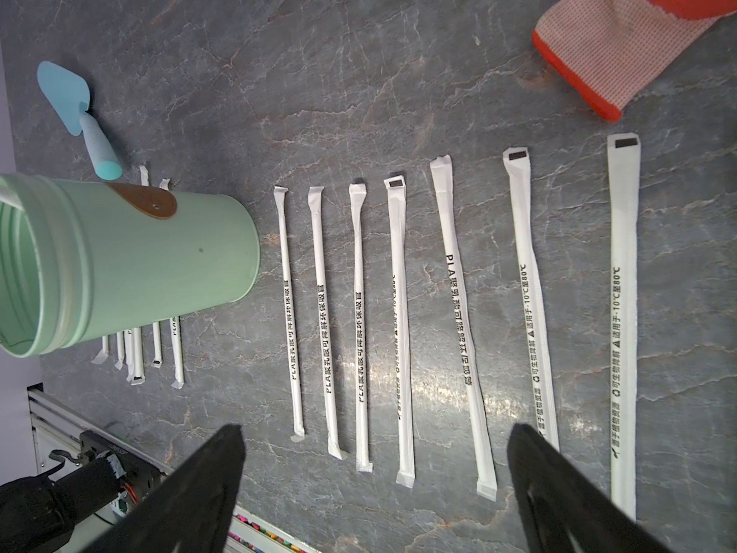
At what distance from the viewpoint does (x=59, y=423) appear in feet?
1.870

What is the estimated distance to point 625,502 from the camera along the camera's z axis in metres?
0.194

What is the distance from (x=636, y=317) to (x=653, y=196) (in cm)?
6.4

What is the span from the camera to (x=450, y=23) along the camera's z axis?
205 mm

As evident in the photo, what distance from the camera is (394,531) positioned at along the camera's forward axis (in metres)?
0.276

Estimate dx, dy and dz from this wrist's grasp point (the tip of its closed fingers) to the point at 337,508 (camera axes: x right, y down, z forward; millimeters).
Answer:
(-31, 159, 207)

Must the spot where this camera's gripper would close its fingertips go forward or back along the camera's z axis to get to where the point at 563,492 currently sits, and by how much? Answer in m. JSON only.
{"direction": "back", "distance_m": 0.027}

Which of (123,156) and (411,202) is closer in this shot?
(411,202)

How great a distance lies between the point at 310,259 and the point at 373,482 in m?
0.194

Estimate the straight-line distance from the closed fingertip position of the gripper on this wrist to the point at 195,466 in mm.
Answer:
48

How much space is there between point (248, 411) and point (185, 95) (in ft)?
1.051

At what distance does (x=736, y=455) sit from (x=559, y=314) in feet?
0.357

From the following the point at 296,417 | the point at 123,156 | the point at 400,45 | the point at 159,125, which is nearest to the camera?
the point at 400,45

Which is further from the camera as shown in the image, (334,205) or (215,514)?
(334,205)

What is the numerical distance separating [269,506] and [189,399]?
0.500 feet

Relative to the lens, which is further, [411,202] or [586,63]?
[411,202]

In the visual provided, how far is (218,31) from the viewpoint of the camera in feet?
0.962

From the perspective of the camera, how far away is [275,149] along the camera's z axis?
282mm

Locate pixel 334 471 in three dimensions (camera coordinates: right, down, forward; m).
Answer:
(-0.032, 0.172, 0.298)

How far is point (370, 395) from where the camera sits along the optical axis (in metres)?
0.270

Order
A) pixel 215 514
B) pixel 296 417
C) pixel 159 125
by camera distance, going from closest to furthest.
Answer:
pixel 215 514, pixel 296 417, pixel 159 125

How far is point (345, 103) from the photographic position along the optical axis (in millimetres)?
246

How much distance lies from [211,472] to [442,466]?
0.707 ft

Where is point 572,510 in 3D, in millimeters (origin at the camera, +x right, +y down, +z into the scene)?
(43, 46, 66)

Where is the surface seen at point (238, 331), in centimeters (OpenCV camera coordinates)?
(-13.8, 5.3, 33.2)

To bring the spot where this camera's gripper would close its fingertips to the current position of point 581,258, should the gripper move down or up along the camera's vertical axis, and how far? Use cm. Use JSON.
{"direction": "up", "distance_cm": 5.9}

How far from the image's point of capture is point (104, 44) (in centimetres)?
37.5
